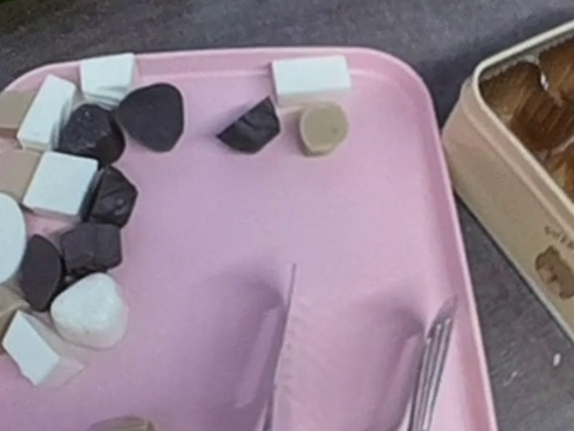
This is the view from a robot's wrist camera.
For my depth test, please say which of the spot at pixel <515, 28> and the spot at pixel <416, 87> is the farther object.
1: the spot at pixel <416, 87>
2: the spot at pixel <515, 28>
2
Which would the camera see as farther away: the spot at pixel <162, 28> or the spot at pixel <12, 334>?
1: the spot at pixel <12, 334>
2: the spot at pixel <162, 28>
2
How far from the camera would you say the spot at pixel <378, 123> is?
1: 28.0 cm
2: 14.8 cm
1
